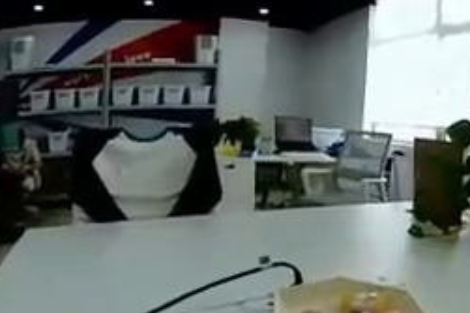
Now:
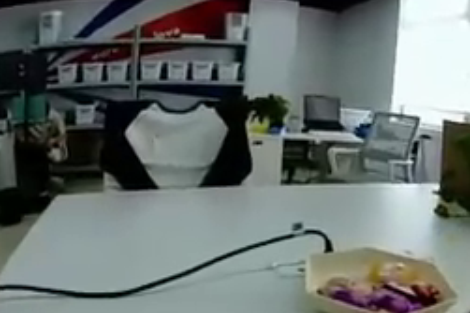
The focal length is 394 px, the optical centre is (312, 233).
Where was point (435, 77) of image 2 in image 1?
[405, 94]
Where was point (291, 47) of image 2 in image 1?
[261, 68]
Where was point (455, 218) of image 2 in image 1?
[430, 238]
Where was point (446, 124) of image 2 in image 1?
[417, 142]
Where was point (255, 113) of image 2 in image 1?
[226, 136]
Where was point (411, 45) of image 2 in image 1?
[380, 62]
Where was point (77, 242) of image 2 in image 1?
[45, 280]
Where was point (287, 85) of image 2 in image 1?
[258, 106]
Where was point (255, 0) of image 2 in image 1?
[225, 22]
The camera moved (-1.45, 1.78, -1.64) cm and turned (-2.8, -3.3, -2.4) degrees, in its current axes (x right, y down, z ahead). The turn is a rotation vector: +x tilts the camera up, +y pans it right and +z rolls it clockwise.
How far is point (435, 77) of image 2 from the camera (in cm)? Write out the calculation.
Same point in image 1: (405, 94)
Lens distortion: too large to triangulate
Depth by eye ≈ 351.5 cm
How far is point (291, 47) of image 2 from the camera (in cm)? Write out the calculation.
Same point in image 1: (261, 68)
Lens distortion: too large to triangulate
Depth by eye ≈ 481.3 cm
